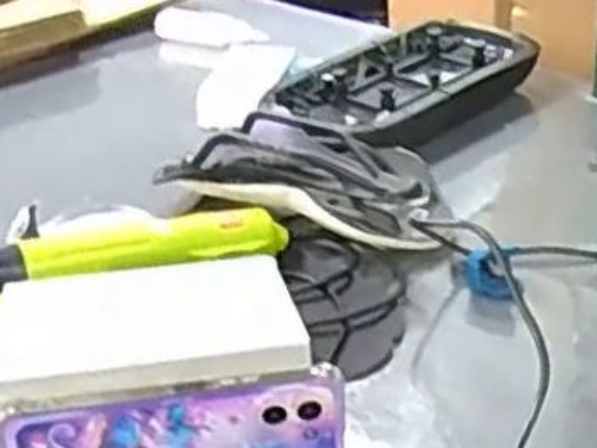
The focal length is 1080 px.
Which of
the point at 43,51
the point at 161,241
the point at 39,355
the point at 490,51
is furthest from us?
the point at 43,51

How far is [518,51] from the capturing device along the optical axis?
105.3 centimetres

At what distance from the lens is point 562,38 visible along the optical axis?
1104 millimetres

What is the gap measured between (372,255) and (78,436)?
0.307m

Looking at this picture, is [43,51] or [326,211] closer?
[326,211]

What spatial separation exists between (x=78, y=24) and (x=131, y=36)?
58mm

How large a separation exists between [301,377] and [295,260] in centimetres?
24.7

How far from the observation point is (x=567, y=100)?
1042 mm

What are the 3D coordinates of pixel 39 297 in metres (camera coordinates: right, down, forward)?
(-0.139, 0.041, 0.619)

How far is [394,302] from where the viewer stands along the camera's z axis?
73.7 cm

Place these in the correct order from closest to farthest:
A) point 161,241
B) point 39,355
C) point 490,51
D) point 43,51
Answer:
point 39,355, point 161,241, point 490,51, point 43,51

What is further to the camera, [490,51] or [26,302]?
[490,51]

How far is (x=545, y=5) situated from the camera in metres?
1.100

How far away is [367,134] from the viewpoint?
2.952 ft

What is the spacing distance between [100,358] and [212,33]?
29.16 inches

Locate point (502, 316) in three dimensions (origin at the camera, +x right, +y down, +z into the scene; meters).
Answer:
(0.142, 0.064, 0.741)

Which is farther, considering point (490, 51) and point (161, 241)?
point (490, 51)

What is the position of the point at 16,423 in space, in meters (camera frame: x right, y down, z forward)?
(-0.136, 0.098, 0.549)

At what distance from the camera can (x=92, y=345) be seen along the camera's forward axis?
0.566 meters

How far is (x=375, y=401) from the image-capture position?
2.128ft

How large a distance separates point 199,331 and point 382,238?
0.793ft

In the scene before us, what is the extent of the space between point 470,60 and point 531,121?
96 mm

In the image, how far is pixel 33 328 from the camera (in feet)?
1.921
